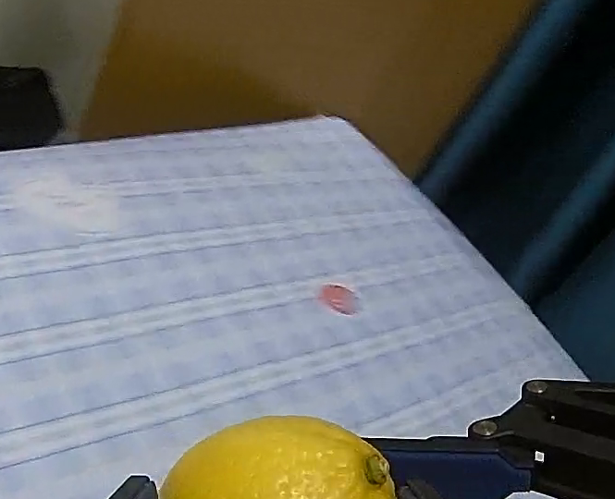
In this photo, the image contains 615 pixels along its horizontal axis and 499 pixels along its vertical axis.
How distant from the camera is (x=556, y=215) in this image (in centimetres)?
59.2

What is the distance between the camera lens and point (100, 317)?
306 mm

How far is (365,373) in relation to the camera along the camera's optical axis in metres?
0.356

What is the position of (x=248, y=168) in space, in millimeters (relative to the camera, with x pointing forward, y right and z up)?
(451, -38, 53)

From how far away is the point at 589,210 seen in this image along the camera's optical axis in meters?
0.558

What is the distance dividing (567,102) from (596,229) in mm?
117

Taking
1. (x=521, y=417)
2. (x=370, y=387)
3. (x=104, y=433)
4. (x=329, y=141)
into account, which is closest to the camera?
(x=521, y=417)

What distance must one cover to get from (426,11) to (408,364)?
30.7cm

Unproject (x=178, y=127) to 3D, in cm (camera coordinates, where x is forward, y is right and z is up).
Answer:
(57.5, -10.8, 10.5)

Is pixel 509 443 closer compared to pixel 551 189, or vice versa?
pixel 509 443

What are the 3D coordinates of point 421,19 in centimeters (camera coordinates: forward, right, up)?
(54.2, 9.4, 19.0)

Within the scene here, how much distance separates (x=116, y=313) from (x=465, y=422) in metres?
0.192

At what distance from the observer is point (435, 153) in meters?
0.645

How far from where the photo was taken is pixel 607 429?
0.150 metres

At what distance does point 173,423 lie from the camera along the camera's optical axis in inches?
11.11

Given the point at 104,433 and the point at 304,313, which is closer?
the point at 104,433

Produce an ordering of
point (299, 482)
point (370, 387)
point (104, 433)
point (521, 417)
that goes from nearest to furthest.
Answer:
point (299, 482) → point (521, 417) → point (104, 433) → point (370, 387)

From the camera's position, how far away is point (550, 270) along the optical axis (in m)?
0.602

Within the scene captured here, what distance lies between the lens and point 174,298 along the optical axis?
336mm

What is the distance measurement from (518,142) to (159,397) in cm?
45.0

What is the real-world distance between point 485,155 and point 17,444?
0.510 metres

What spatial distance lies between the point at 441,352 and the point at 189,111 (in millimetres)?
301

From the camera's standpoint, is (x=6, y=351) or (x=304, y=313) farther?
(x=304, y=313)
